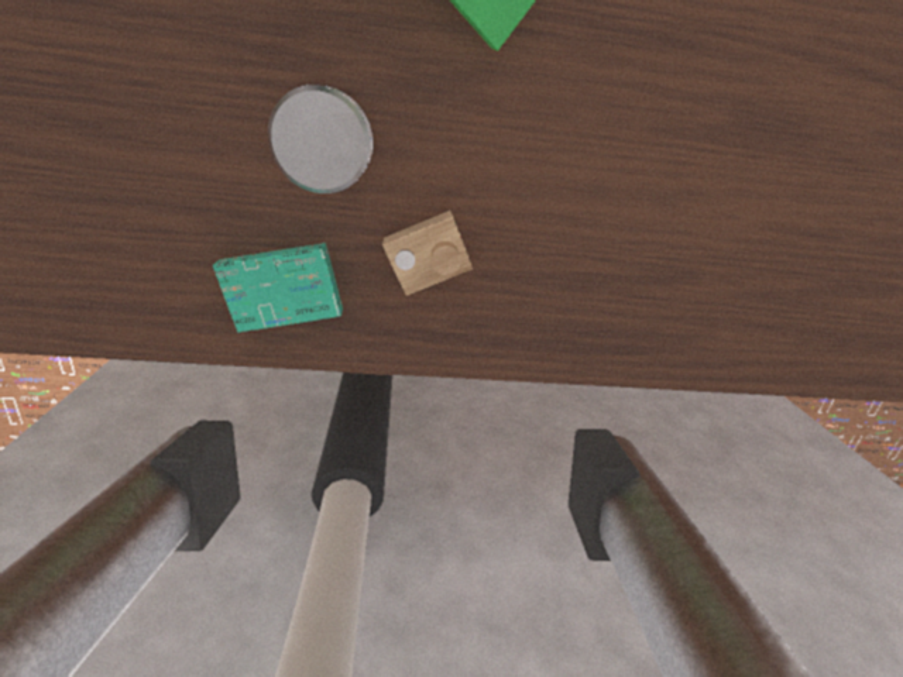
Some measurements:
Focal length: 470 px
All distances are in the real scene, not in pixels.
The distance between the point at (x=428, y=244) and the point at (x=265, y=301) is 172 mm.
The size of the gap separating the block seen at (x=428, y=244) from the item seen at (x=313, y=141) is 60 mm.
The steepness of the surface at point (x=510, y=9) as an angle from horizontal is 19°.
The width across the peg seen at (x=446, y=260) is 28 mm.
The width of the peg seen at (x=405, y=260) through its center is 19 mm.
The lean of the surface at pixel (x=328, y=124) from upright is 90°.
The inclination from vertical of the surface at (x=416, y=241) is 89°.
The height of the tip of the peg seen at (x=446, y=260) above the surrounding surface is 19 mm.
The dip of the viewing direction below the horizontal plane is 64°.
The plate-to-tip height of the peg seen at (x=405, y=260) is 8 mm.
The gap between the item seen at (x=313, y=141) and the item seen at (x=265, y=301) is 53 mm.
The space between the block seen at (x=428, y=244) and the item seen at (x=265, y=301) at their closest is 58 mm.
